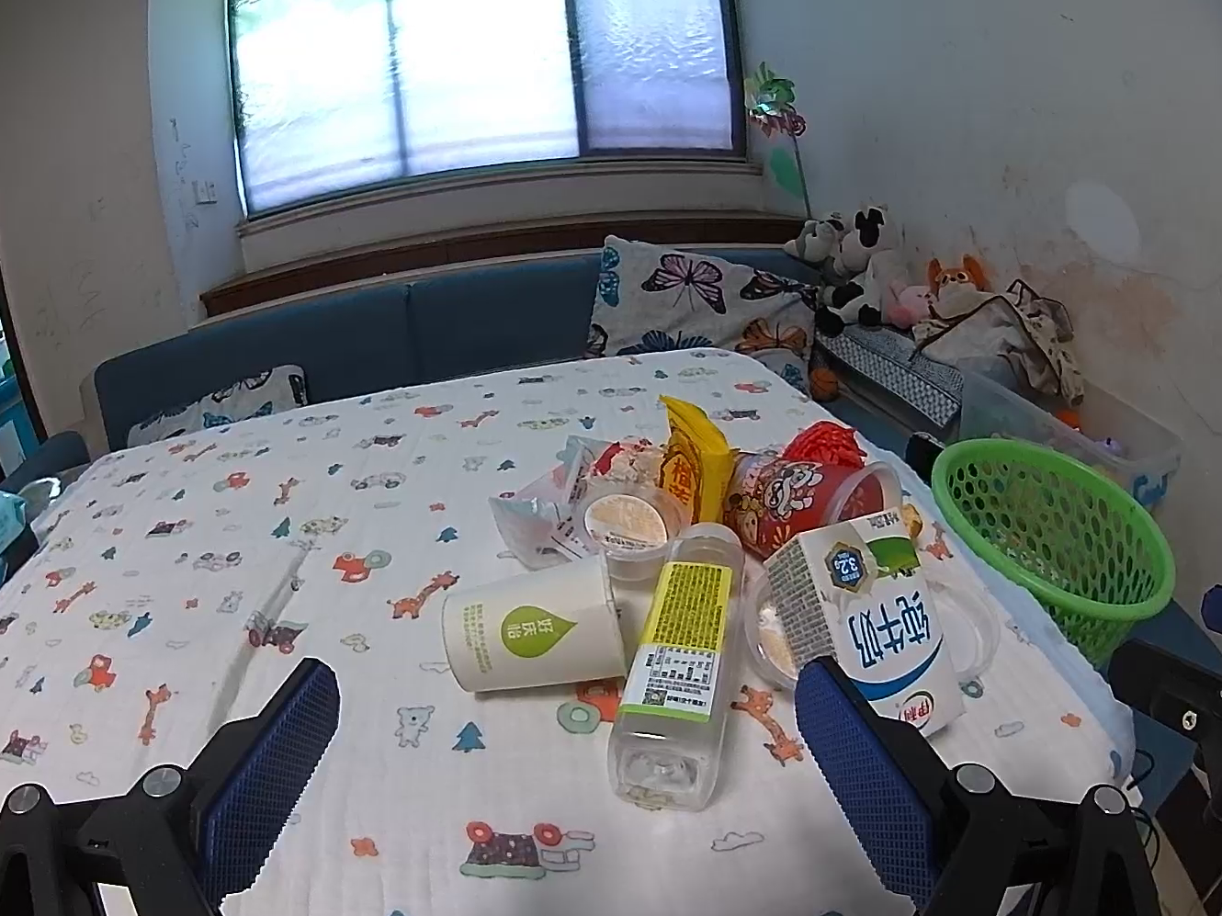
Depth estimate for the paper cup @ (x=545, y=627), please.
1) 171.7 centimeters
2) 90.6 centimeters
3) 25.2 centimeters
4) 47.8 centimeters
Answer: 3
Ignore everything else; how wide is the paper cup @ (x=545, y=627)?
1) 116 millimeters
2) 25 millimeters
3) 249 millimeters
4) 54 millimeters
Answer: 4
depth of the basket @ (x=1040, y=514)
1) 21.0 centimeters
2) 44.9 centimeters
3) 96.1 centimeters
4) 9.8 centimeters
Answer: 2
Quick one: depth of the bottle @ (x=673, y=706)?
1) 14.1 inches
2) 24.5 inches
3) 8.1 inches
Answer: 3
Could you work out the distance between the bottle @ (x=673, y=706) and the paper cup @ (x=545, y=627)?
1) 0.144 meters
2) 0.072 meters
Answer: 2
